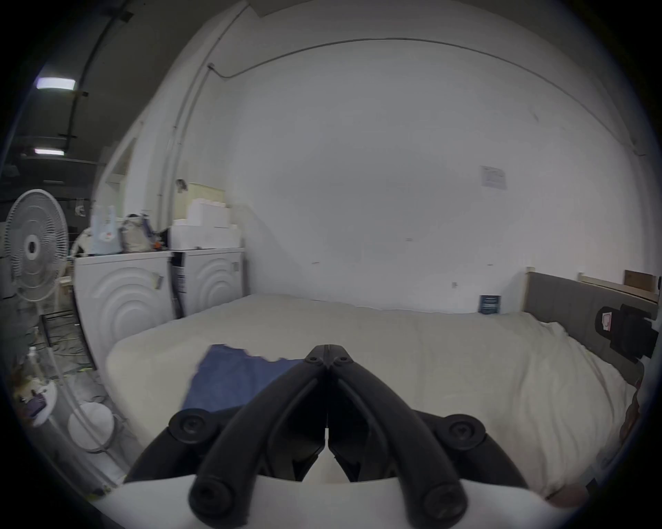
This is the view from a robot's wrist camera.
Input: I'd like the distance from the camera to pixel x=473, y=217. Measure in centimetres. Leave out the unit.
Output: 107.6
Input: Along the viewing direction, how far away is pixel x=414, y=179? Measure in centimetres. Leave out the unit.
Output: 116.7
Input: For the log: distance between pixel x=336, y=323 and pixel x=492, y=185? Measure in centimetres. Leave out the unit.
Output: 141.4
